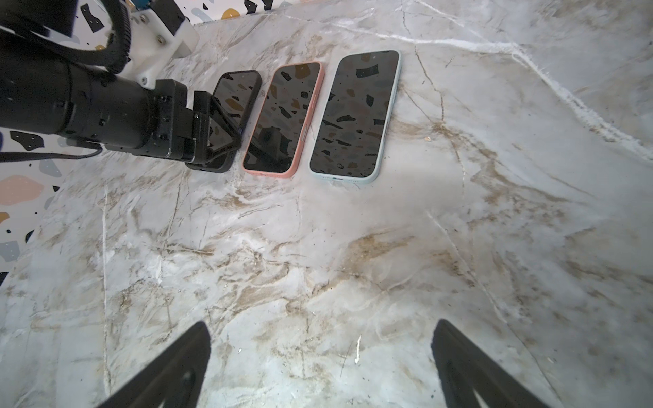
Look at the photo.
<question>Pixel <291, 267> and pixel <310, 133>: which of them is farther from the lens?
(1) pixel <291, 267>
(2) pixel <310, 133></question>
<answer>(2)</answer>
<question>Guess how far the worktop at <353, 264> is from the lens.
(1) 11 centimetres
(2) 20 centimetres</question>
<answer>(2)</answer>
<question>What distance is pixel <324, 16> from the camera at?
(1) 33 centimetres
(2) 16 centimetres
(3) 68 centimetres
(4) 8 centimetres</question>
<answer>(1)</answer>
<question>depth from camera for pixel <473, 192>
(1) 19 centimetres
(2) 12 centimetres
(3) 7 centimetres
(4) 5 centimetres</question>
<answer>(1)</answer>
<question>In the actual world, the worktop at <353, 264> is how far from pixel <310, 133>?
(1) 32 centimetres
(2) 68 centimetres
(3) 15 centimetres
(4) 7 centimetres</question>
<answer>(3)</answer>
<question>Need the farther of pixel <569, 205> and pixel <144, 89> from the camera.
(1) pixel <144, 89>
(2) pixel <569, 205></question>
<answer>(1)</answer>
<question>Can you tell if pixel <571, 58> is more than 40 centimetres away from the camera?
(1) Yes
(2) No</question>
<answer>(2)</answer>
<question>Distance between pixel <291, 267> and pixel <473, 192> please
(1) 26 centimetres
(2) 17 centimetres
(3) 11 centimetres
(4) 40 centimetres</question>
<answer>(2)</answer>
